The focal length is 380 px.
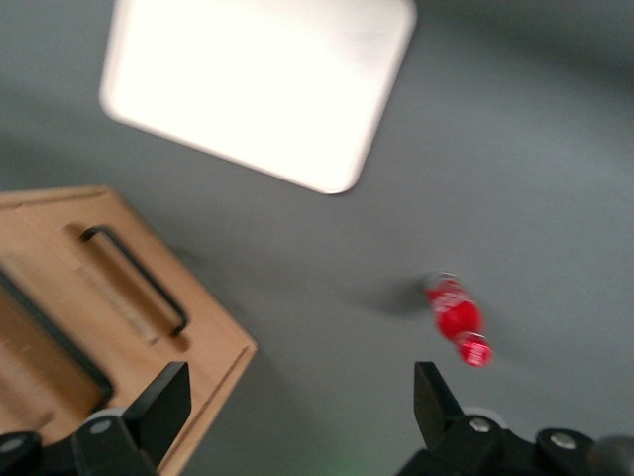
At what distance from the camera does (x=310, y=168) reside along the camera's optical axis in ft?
1.772

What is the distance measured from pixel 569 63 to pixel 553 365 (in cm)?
42.2

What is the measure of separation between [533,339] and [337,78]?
470 millimetres

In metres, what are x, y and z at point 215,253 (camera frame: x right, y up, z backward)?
(-0.163, -0.023, -0.586)

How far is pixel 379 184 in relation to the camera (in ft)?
1.762

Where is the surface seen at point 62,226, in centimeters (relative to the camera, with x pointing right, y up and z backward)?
(-30.9, 1.4, -45.2)

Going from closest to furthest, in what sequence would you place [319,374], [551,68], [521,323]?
[551,68] → [521,323] → [319,374]

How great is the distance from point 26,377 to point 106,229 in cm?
20.4

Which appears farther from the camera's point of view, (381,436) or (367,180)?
(381,436)

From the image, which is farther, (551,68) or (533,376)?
(533,376)

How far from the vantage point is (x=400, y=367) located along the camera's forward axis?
0.594 metres

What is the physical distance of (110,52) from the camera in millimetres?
534

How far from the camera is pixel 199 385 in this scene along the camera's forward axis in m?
0.457

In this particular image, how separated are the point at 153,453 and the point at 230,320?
0.502 meters

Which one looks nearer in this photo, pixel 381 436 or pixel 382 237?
pixel 382 237

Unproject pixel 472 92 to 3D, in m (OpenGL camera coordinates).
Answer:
(0.198, 0.192, -0.498)

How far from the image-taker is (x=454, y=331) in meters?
0.430

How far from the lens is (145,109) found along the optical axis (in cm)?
54.5

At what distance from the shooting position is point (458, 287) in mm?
523

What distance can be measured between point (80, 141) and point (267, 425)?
0.542 meters

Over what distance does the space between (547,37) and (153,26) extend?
0.519 metres

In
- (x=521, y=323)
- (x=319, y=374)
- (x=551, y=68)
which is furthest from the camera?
(x=319, y=374)

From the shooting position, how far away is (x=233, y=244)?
58.0 centimetres
